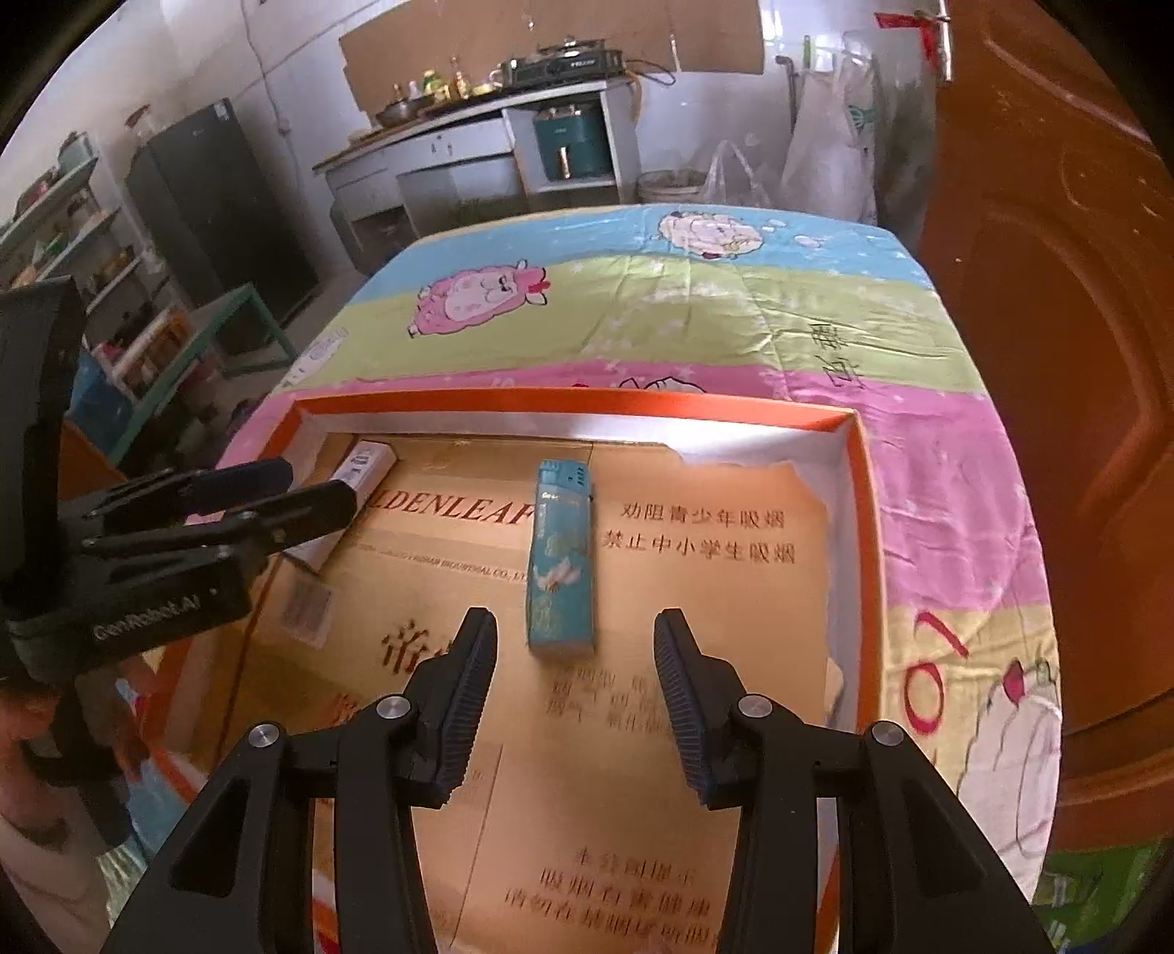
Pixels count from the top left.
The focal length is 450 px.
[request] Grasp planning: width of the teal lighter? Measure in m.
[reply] 0.022 m
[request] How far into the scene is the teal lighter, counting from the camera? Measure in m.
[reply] 0.150 m
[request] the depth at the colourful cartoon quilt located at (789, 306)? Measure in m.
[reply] 0.248 m
